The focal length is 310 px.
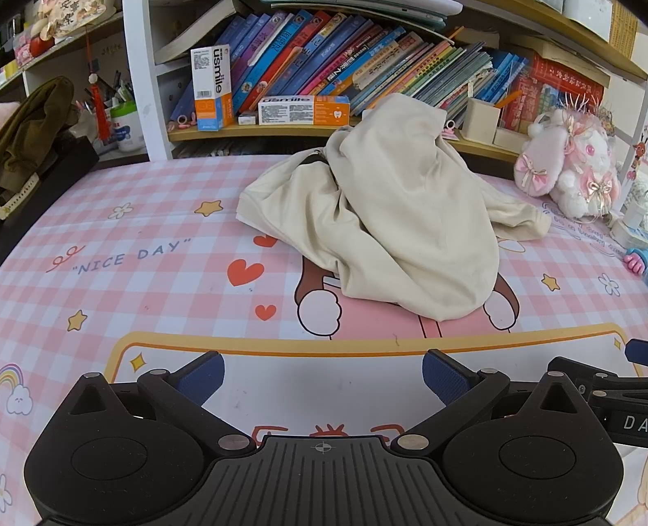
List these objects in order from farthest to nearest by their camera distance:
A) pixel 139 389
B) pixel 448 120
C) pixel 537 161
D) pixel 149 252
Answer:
pixel 448 120 > pixel 537 161 > pixel 149 252 > pixel 139 389

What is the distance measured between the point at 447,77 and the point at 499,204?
0.28 m

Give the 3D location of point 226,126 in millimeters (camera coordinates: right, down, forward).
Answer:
(-164, -232, 462)

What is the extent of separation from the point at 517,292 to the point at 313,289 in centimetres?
20.0

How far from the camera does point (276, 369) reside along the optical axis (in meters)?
0.20

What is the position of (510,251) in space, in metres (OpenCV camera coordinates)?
(0.215, -0.016, 0.306)

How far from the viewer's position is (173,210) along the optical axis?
345mm

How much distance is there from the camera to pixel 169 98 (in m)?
0.49

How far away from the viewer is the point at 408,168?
26.3 centimetres

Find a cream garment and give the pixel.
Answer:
(389,226)

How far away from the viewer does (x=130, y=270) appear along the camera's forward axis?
0.27 meters

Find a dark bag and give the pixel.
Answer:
(33, 132)

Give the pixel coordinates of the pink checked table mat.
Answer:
[152,226]

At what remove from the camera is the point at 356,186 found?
260mm

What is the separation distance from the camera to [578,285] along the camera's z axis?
26.9cm

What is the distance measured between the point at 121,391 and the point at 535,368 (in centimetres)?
26.9

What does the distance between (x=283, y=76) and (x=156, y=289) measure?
1.339 ft

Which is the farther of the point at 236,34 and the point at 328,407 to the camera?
the point at 236,34

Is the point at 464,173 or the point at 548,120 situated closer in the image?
the point at 464,173

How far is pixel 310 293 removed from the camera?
0.25 meters
